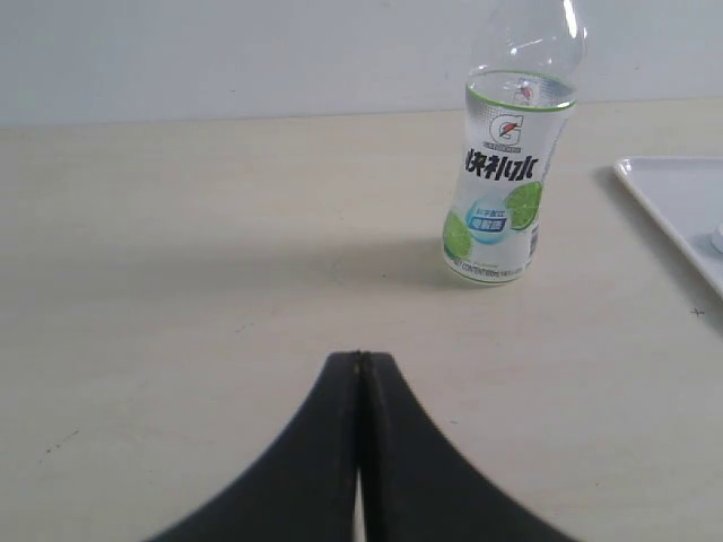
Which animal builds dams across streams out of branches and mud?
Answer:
The beaver
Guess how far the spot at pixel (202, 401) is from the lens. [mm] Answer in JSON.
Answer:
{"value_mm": 321}
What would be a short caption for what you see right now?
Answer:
Drink bottle near a grey tray
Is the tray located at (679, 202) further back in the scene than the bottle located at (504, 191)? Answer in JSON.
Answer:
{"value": true}
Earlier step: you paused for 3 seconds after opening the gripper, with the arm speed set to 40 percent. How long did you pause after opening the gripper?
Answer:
I paused for 3 seconds.
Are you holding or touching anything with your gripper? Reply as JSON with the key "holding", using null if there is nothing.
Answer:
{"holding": null}
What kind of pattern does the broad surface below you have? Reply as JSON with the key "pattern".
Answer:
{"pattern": "light wood grain"}
